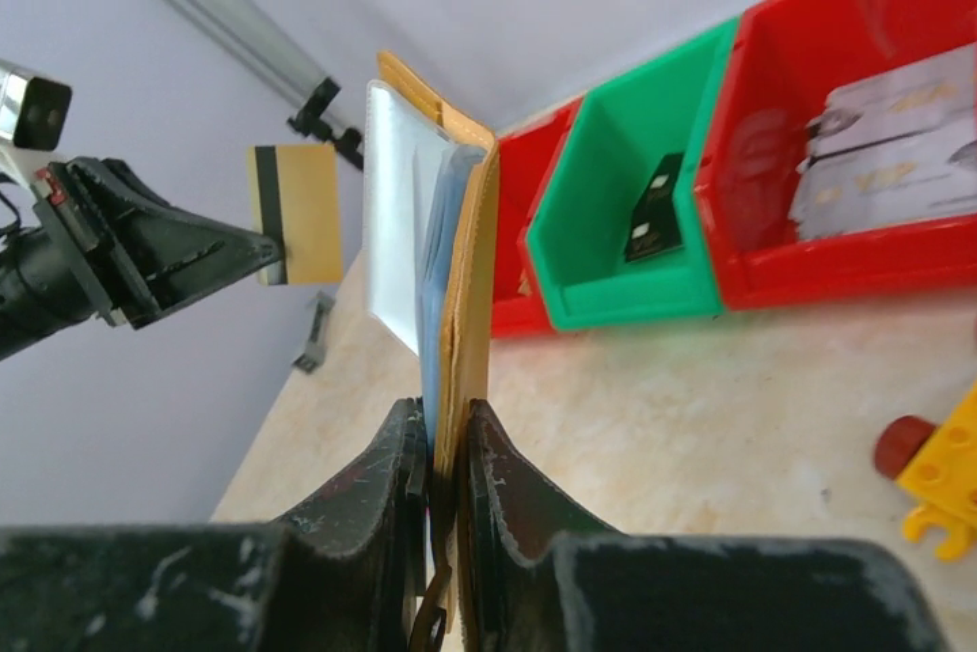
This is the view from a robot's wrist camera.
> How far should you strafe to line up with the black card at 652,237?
Right 5 in.
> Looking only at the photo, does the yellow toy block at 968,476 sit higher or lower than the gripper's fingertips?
Lower.
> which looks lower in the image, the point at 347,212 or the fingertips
The fingertips.
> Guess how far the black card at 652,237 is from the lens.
16 in.
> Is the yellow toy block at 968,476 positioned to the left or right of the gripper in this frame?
Right.
